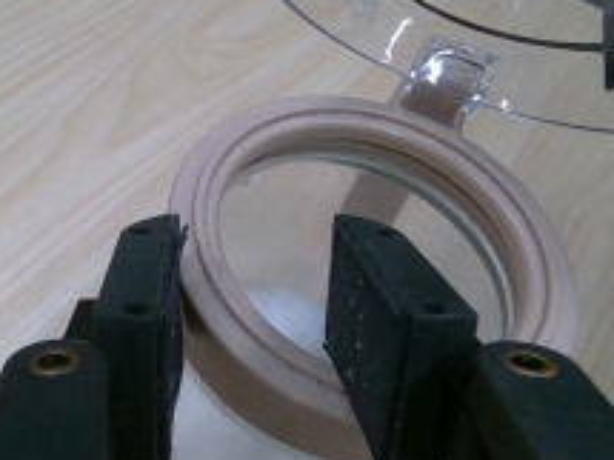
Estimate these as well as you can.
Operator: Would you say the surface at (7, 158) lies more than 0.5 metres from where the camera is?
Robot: nope
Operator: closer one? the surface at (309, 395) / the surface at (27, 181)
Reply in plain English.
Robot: Between the surface at (309, 395) and the surface at (27, 181), the one that comes first in depth is the surface at (309, 395).
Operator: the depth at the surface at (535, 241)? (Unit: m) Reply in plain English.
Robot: The depth of the surface at (535, 241) is 0.124 metres.
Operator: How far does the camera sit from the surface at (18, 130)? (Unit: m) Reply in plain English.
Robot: From the look of it, the surface at (18, 130) is 0.237 metres from the camera.
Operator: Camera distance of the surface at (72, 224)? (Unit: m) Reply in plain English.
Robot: Along the camera's viewing axis, the surface at (72, 224) is 0.216 metres out.
